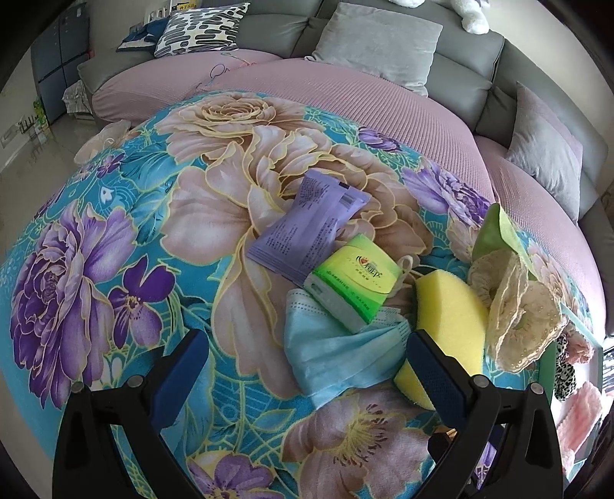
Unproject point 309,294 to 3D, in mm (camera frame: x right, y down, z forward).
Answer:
(2, 20, 151)

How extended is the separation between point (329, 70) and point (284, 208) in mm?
562

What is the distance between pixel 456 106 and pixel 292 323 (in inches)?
36.84

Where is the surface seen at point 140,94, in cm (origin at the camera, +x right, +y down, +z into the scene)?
(-53.9, -55.2, 47.0)

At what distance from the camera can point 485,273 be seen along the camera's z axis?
0.179 meters

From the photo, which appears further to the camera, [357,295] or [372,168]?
[372,168]

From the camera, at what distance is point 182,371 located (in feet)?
0.254

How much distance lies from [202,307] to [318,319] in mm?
82

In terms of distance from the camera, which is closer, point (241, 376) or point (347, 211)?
point (241, 376)

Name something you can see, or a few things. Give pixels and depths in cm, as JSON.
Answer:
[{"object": "blue face mask", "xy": [338, 353], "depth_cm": 13.6}, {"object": "flowered blanket", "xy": [115, 269], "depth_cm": 15.4}, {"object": "purple packet", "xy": [311, 227], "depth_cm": 17.5}, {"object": "green tissue pack", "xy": [353, 284], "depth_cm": 14.0}]

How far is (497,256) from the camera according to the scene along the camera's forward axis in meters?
0.169

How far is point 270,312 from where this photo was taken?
0.165 metres

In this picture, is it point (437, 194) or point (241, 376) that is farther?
point (437, 194)

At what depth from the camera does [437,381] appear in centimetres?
7.4

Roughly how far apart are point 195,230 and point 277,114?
0.229 metres

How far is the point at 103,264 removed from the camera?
0.500 ft

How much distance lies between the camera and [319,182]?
0.193 m

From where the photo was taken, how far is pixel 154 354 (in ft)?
0.432
